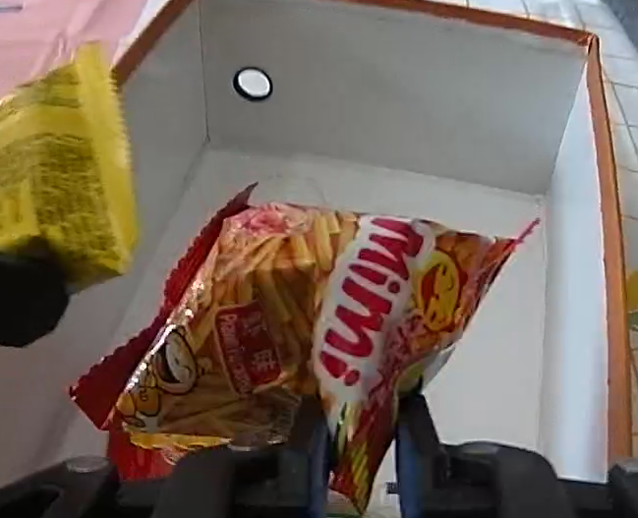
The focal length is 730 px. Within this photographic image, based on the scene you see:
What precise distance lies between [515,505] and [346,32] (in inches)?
12.58

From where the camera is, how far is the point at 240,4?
1.192 feet

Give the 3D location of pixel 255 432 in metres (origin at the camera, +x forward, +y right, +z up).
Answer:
(0.139, -0.012, -0.033)

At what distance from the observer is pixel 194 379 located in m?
0.137

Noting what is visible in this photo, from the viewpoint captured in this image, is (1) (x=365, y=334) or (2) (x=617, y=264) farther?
(2) (x=617, y=264)

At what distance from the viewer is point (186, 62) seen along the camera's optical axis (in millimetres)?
374

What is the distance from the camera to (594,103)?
0.311 meters

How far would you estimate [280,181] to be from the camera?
41.7 centimetres

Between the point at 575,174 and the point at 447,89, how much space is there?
0.282 feet

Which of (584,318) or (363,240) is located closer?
(363,240)

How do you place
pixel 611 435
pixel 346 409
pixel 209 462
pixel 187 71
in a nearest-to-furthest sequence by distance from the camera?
pixel 209 462
pixel 346 409
pixel 611 435
pixel 187 71

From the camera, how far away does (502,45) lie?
0.350 metres

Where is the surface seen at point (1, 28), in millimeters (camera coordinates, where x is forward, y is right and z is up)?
(536, -258, 183)

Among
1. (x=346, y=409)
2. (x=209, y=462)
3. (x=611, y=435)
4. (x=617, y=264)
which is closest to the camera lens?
(x=209, y=462)

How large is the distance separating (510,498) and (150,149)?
0.989ft

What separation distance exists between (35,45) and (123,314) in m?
0.279

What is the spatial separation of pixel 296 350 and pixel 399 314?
20 mm

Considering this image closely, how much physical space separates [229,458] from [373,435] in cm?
3.5

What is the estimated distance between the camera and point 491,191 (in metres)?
0.413

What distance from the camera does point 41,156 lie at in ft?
0.482

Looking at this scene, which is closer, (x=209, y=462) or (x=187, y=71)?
(x=209, y=462)

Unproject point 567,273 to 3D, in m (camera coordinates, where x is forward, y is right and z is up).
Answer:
(0.320, 0.111, -0.007)

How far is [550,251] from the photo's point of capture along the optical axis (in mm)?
376
